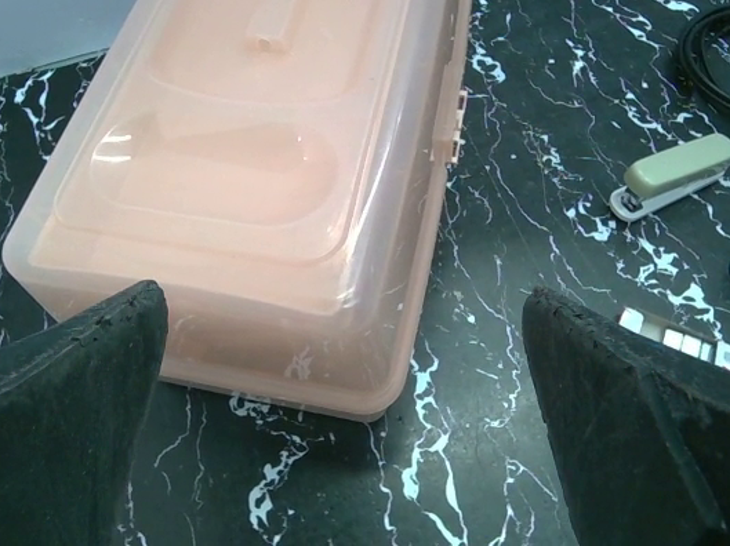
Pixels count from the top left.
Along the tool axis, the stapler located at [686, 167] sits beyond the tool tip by 24.8 centimeters.
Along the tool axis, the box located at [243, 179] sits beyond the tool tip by 12.4 centimeters.
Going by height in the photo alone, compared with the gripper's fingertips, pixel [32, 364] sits lower.
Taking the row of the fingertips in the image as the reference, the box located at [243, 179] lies above it.
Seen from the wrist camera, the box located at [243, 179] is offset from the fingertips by 5.2 centimeters left.
